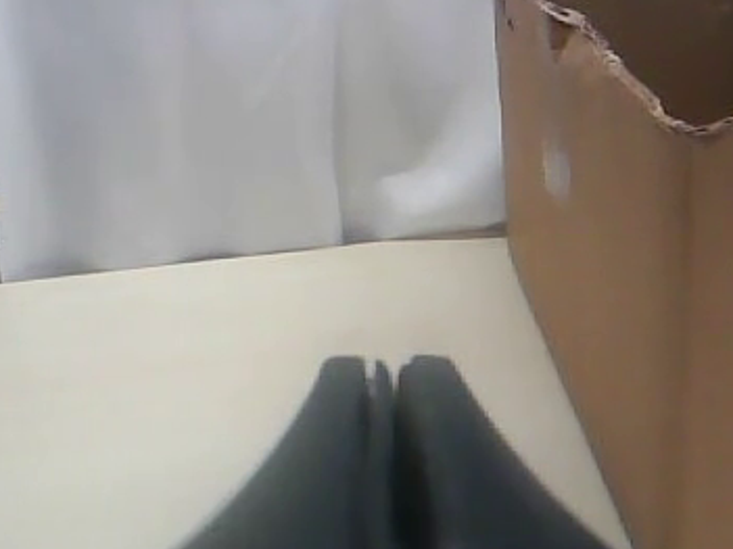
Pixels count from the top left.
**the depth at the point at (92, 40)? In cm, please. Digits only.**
64.2

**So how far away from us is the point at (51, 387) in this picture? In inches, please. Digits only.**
23.1

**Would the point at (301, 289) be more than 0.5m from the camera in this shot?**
yes

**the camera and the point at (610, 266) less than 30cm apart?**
no

